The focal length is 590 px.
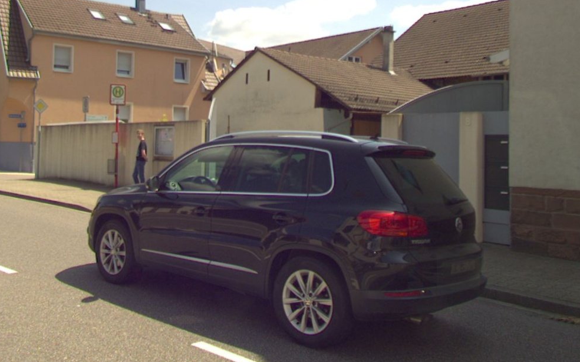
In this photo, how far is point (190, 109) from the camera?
34137mm

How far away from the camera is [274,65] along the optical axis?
24604 mm

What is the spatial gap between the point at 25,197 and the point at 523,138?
450 inches

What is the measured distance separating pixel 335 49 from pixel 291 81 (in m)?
21.5

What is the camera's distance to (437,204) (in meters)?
4.13

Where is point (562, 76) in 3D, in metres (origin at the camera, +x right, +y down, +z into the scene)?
(3.70, -1.44, 8.63)

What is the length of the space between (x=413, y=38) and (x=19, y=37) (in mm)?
23079

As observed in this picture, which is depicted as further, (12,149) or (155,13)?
(155,13)

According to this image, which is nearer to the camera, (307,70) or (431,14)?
(307,70)

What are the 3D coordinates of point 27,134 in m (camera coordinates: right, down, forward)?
(-13.05, -2.19, 27.71)

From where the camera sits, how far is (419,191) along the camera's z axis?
4.26 metres

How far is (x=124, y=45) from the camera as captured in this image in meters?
30.7

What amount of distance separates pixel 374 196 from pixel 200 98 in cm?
3108

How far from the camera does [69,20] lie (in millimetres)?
29867

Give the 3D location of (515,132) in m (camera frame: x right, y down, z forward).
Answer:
(3.24, -0.73, 9.12)

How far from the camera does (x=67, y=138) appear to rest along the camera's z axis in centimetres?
1965

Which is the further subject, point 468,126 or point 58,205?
point 58,205

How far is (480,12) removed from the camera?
1407 inches

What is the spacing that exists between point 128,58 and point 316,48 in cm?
1906

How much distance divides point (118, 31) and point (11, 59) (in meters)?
6.56

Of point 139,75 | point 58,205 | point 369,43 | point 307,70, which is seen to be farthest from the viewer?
point 369,43

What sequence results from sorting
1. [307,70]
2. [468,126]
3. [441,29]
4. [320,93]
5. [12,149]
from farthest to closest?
1. [441,29]
2. [12,149]
3. [307,70]
4. [320,93]
5. [468,126]

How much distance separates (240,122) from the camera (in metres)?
26.3
